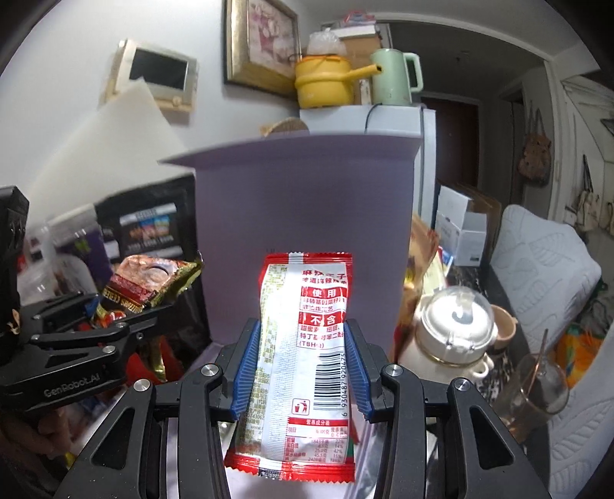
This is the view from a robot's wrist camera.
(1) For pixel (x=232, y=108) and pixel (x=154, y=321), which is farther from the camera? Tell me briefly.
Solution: Pixel (x=232, y=108) is farther.
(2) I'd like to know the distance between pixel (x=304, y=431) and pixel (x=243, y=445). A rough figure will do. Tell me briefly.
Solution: It comes to 3 cm.
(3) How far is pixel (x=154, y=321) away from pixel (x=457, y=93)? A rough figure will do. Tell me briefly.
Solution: Straight line: 381 cm.
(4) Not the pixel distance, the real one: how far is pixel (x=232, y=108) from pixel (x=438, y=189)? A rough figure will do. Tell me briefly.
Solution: About 73 cm.
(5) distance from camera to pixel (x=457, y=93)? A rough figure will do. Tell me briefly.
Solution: Approximately 209 cm.
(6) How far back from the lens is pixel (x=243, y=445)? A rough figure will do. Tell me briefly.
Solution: Roughly 8 cm.
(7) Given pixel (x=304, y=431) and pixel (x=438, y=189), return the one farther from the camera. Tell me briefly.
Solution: Pixel (x=438, y=189), I'd say.
